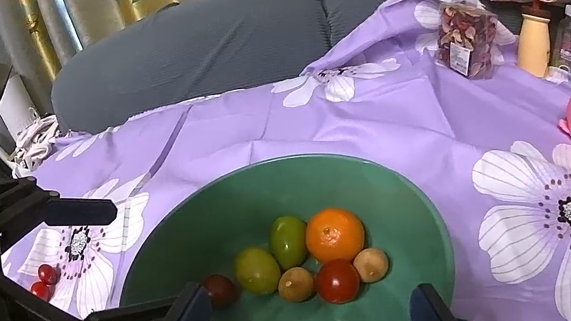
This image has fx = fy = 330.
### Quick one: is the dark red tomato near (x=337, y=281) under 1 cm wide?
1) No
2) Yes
1

